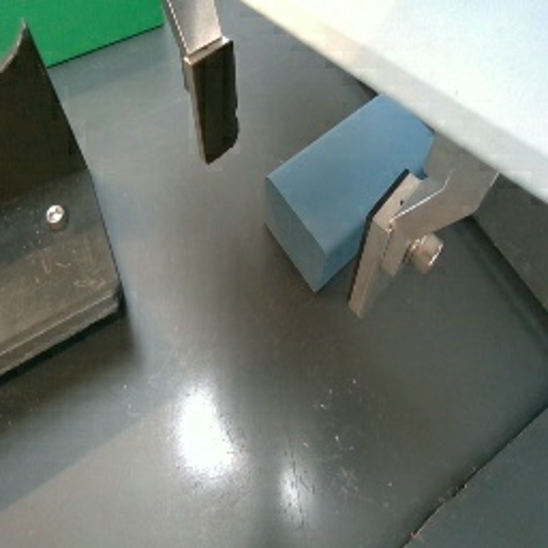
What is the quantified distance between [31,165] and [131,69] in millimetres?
106

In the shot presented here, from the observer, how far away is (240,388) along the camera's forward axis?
0.168m

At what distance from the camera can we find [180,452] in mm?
155

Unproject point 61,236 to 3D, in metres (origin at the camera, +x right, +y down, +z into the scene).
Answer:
(-0.119, -0.016, 0.190)

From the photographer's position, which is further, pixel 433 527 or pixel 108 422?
pixel 108 422

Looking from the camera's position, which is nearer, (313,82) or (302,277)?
(302,277)

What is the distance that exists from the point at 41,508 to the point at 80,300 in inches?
2.86

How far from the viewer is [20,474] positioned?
0.486 ft

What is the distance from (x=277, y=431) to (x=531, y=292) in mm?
156

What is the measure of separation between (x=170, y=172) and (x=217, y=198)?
1.41 inches

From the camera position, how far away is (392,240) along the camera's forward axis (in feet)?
0.347

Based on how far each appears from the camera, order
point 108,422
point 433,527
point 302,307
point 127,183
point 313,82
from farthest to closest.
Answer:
1. point 313,82
2. point 127,183
3. point 302,307
4. point 108,422
5. point 433,527

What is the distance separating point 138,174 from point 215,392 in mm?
123

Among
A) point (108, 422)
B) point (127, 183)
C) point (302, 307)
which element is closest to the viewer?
point (108, 422)

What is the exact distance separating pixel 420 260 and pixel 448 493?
100mm

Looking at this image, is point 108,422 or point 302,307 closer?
point 108,422

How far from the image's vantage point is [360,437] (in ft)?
0.529

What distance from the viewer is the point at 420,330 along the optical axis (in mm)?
185

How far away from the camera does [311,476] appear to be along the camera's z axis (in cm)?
15.4

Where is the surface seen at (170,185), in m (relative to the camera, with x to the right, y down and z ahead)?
(-0.064, -0.043, 0.217)

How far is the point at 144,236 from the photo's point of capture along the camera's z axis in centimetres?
20.1

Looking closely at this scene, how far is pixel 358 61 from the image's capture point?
0.227ft

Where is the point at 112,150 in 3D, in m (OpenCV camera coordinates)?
(-0.106, -0.063, 0.227)
